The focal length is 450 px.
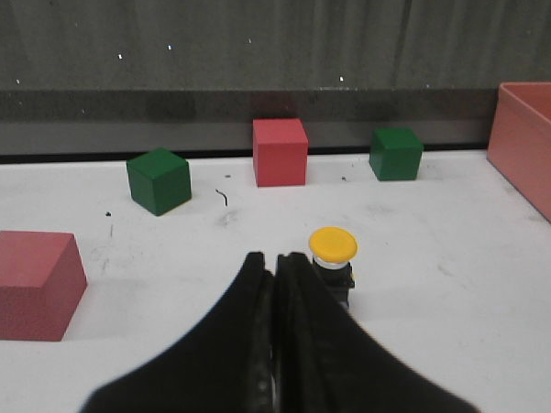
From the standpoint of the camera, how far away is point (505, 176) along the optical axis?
57.1 centimetres

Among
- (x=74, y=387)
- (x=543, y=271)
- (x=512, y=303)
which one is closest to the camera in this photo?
(x=74, y=387)

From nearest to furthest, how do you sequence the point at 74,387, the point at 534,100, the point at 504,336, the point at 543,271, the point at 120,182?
the point at 74,387, the point at 504,336, the point at 543,271, the point at 120,182, the point at 534,100

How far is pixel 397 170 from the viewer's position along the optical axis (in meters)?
0.551

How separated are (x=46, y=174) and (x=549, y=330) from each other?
1.792ft

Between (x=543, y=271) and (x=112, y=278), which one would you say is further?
(x=543, y=271)

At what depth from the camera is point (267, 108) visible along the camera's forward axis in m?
0.554

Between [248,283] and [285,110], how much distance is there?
1.577 ft

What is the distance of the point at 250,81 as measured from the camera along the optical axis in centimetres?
55.7

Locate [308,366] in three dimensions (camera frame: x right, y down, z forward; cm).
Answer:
(0.5, 2.5, 7.2)

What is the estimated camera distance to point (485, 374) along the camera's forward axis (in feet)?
1.140

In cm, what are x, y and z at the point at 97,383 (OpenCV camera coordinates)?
(-12.5, 12.4, 32.9)

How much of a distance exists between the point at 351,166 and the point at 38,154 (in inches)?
15.50

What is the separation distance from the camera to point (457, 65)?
64.1 centimetres

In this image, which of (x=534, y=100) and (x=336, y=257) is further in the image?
(x=534, y=100)

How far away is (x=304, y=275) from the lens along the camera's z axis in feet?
0.338

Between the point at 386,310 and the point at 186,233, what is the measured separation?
0.209m

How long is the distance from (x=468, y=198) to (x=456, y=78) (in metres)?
0.175

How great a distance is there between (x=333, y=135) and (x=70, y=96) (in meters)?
0.323

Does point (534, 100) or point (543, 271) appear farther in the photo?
point (534, 100)

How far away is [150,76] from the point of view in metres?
0.556

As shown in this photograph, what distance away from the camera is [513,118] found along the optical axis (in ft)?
1.770

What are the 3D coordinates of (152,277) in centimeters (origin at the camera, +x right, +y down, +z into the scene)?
(-11.1, 6.4, 41.5)
